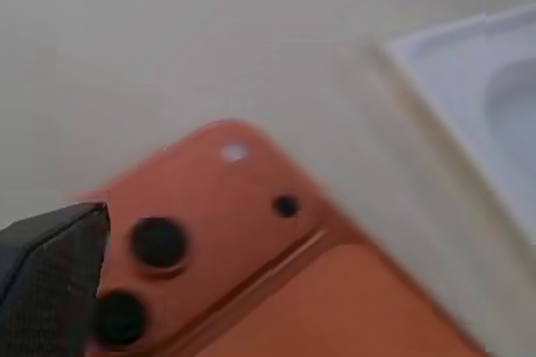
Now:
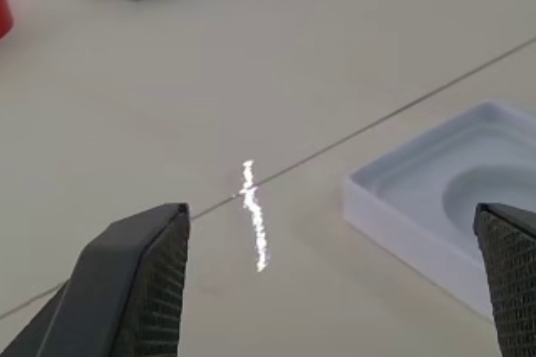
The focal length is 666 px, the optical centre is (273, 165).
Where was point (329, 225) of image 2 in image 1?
out of view
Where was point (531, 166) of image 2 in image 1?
out of view
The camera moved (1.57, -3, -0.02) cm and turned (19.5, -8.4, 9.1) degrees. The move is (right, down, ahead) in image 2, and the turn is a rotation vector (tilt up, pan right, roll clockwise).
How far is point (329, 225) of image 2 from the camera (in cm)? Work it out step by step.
Same point in image 1: out of view, so can't triangulate
Depth by eye ~ 27.0 cm
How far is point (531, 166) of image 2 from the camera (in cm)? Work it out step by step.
Same point in image 1: out of view, so can't triangulate
Depth by eye ~ 28.7 cm
